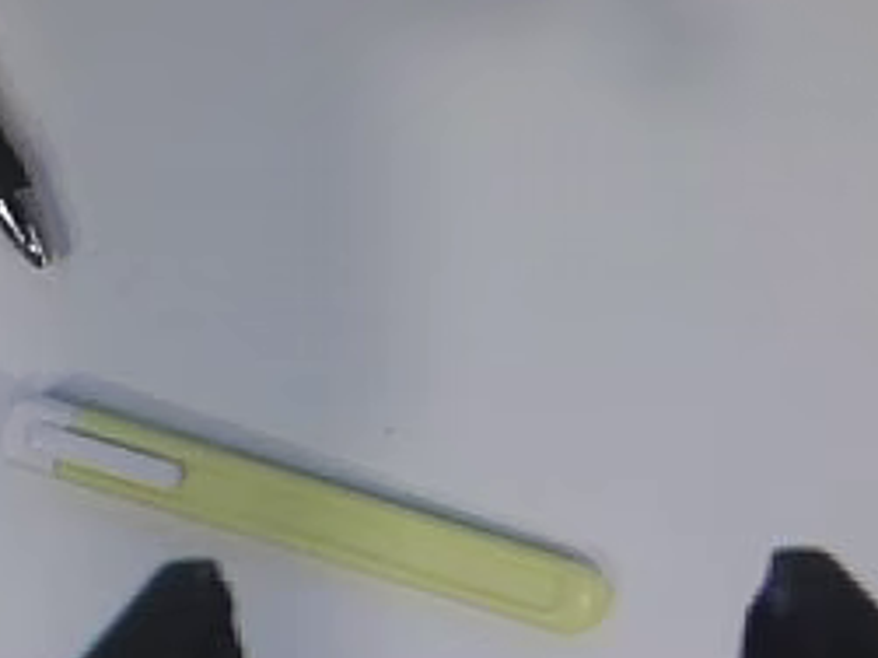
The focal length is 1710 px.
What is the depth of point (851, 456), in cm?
36.0
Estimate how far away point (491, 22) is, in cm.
36.1
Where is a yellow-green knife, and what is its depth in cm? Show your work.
Pixel: (229, 488)
Edges: (8, 421), (607, 604)
Size in the image = sqrt((607 - 8)^2 + (604 - 421)^2) = 626 px
Actual size: about 12.9 cm
Distance = focal length * actual size / size in the image = 1710 * 12.9 / 626 = 35.2 cm
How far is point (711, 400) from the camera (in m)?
0.36
